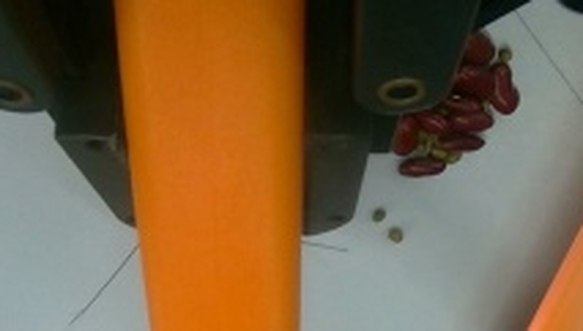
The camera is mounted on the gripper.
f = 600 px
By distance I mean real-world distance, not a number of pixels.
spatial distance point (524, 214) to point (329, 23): 0.15 m
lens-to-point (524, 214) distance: 0.20 m
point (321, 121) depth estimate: 0.08 m
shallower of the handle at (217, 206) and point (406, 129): the handle at (217, 206)
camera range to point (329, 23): 0.08 m
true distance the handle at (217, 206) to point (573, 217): 0.16 m
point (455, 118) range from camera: 0.18 m
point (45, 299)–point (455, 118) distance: 0.16 m
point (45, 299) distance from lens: 0.22 m
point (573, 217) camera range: 0.20 m
